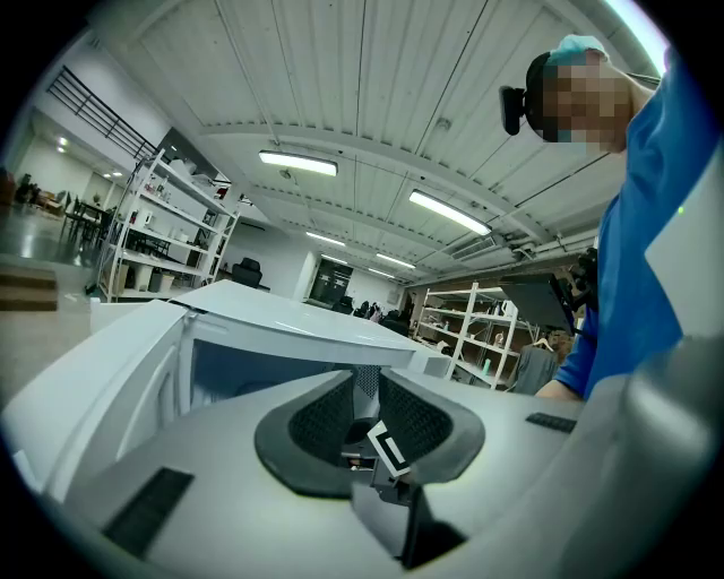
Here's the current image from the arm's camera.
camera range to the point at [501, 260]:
9 ft
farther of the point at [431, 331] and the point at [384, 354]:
the point at [431, 331]
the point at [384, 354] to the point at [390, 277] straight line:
15 ft
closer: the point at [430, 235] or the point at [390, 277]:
the point at [430, 235]
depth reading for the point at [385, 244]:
14 ft
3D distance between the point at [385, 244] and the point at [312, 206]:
7 ft
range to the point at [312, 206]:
11 ft
